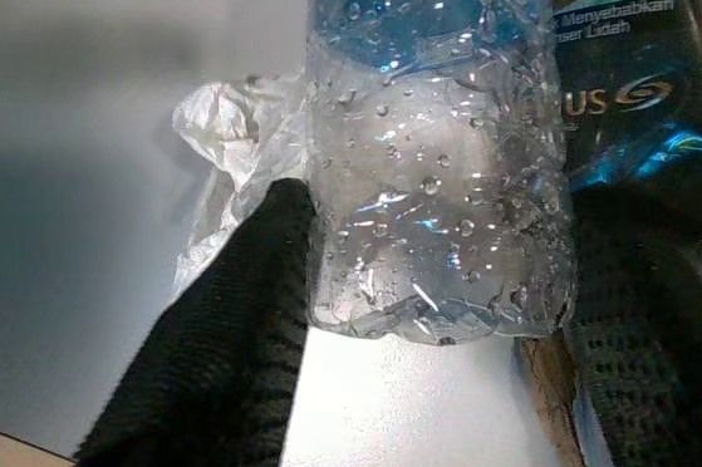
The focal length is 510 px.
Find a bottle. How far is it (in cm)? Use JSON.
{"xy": [445, 249], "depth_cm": 8.7}
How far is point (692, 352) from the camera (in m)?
0.060
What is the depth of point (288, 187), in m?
0.093
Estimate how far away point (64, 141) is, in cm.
13.4
